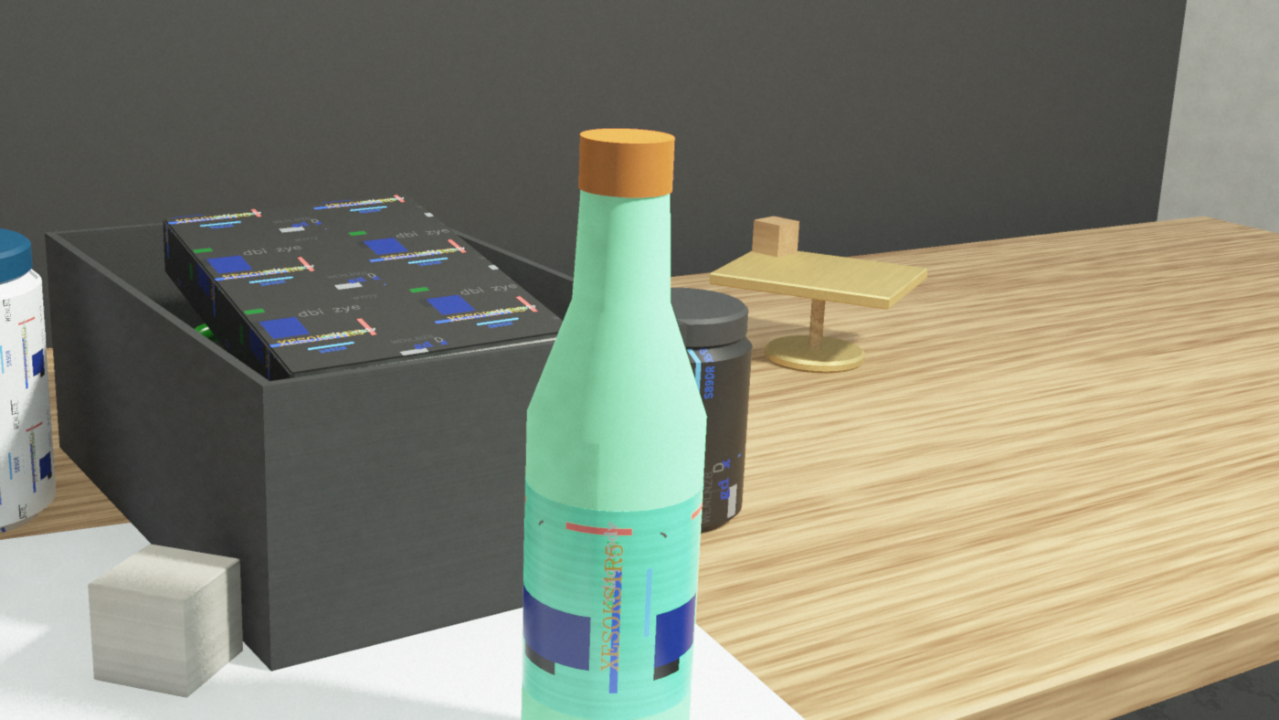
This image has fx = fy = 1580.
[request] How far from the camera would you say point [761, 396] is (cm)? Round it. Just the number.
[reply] 101
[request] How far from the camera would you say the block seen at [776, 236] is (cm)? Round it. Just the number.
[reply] 111
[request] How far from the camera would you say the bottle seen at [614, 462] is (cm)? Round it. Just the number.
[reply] 50
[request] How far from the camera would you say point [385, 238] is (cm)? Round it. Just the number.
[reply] 80
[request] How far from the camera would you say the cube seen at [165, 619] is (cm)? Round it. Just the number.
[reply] 60
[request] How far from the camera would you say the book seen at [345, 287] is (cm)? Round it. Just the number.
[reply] 73
